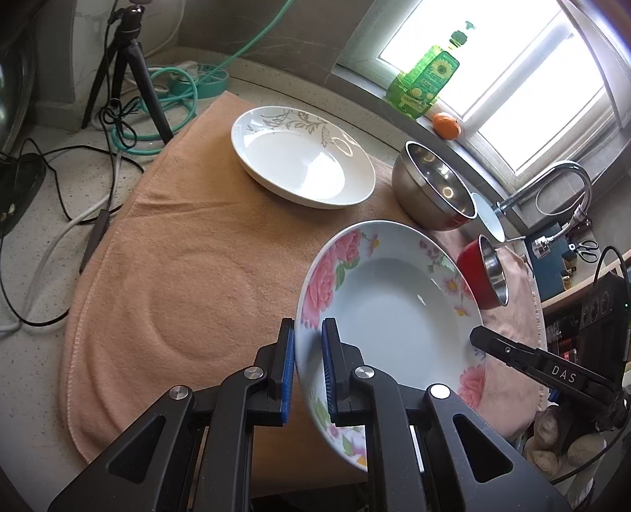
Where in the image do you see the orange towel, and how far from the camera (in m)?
[174,256], 0.177 m

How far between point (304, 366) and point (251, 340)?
8.2cm

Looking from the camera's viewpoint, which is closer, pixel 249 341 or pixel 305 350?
pixel 305 350

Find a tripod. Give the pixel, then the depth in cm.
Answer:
(147, 88), 18.1 cm

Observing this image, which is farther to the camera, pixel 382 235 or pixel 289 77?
pixel 289 77

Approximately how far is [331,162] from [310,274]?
0.755ft

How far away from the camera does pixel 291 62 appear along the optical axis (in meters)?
0.380

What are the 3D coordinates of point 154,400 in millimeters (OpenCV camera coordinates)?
(-113, 101, 122)

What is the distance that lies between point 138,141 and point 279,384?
0.345 meters

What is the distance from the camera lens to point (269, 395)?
0.071 metres

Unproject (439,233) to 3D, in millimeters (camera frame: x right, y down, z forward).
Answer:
(195, -36, 352)

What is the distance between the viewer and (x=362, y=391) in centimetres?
7.2

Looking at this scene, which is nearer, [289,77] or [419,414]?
[419,414]

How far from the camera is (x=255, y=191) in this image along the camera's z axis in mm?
236

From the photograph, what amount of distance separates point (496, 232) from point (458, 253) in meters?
0.133

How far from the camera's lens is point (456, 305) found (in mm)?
190

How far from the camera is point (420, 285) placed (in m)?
0.191

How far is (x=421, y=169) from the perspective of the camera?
342mm

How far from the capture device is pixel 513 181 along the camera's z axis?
64.2 cm
